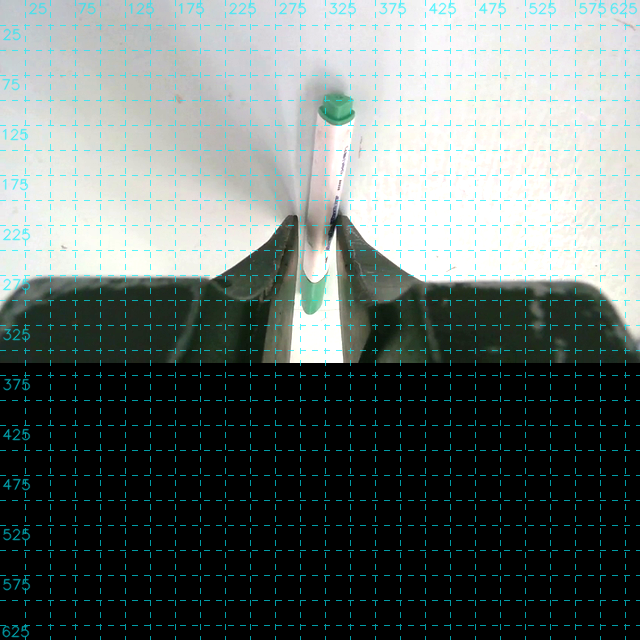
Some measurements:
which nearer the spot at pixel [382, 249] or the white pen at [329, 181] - the white pen at [329, 181]
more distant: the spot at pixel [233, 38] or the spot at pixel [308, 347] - the spot at pixel [308, 347]
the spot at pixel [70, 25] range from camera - 10.3 cm
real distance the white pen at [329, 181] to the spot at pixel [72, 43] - 10.0 cm
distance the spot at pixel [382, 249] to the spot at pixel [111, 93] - 13.3 cm
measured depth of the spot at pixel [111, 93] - 11.6 cm
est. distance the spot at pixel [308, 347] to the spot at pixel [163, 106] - 18.4 cm
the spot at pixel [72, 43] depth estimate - 10.6 cm
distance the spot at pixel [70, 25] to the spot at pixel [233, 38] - 5.2 cm
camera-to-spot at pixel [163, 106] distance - 11.9 cm
